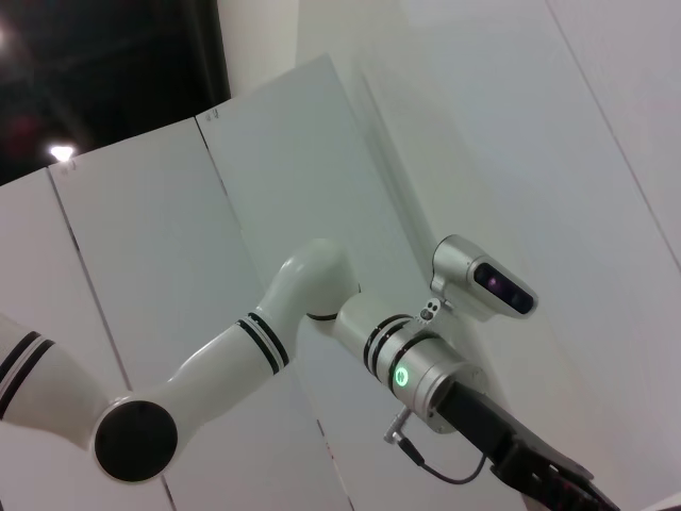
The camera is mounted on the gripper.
Depth of pixel x=189, y=293 from the viewer? [centimeters] Roughly is fine. Estimated at 143 centimeters.
Depth to pixel x=49, y=191, please. [centimeters] Roughly is fine. Close to 145 centimeters.
What depth would a depth sensor at the camera report for pixel x=244, y=424? [centimeters] Roughly is fine. Somewhere near 142 centimeters.
Calculate the distance from pixel x=258, y=118 to pixel x=123, y=232. [centimeters] Roughly is fine. Estimated: 40 centimeters.
If I'm looking through this camera, how far away is pixel x=285, y=391? [centimeters] Roughly is fine. About 143 centimeters from the camera.
How far away does pixel x=227, y=312 sit from the point where this was shot? [centimeters] Roughly is fine. Estimated at 143 centimeters.
What depth would a depth sensor at the camera report for pixel x=258, y=118? [centimeters] Roughly is fine. The depth is 149 centimeters.
